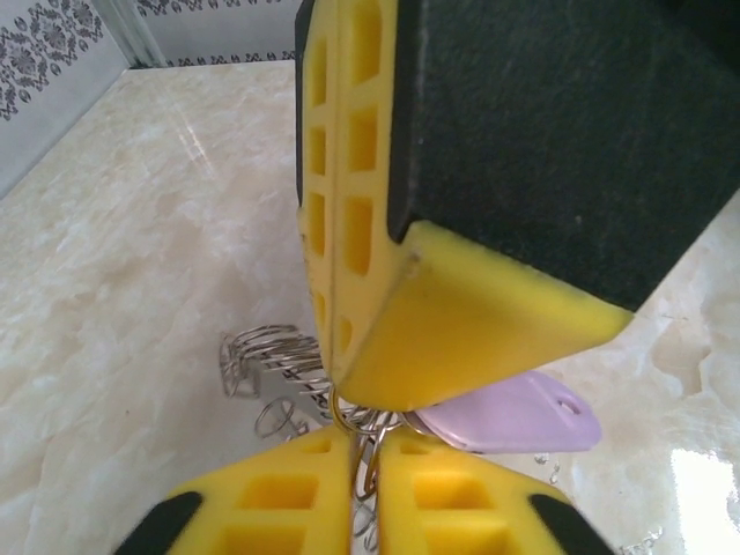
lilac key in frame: yes
